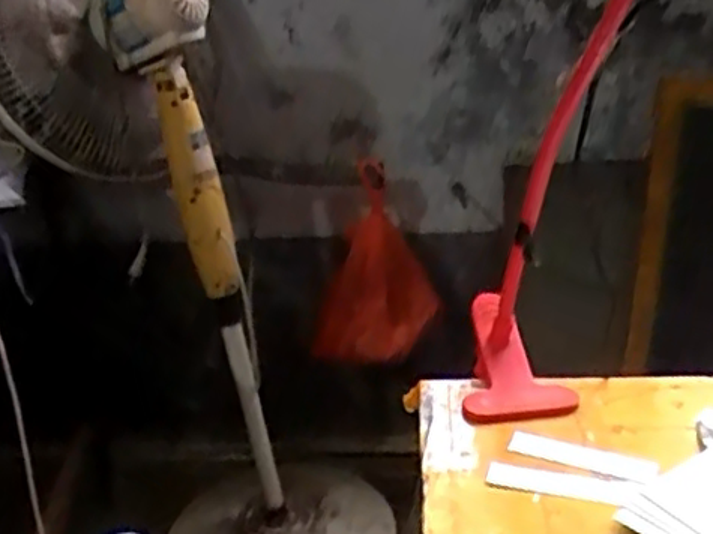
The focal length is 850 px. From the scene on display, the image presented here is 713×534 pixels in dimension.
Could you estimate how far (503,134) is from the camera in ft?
4.814

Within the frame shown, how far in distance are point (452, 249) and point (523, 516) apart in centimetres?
114.4

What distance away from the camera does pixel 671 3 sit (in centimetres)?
139.5

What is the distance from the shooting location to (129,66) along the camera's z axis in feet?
3.856

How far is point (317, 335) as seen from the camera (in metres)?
1.622

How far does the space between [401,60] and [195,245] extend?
49.0 centimetres

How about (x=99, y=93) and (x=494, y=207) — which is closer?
(x=99, y=93)

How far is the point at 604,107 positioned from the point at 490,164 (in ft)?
0.683

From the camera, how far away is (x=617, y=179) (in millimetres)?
1444

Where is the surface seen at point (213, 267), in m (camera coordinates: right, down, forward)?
(-0.213, 0.001, 1.278)

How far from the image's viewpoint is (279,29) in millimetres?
1453

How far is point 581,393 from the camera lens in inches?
22.01

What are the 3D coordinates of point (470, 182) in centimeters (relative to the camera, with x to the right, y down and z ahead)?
(20.0, -14.9, 149.4)

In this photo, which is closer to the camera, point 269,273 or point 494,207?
point 494,207

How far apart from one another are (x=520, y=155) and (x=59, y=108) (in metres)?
0.737

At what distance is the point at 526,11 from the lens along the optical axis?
1.420 m

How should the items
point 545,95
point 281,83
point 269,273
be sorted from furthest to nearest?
1. point 269,273
2. point 281,83
3. point 545,95

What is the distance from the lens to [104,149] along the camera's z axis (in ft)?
3.820

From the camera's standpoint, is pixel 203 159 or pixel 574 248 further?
pixel 574 248

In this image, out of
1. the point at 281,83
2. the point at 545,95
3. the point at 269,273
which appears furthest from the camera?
the point at 269,273

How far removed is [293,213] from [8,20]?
585 millimetres

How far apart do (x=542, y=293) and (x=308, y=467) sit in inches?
22.48

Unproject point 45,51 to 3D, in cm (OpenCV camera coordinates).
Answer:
(-42.4, -29.4, 117.0)
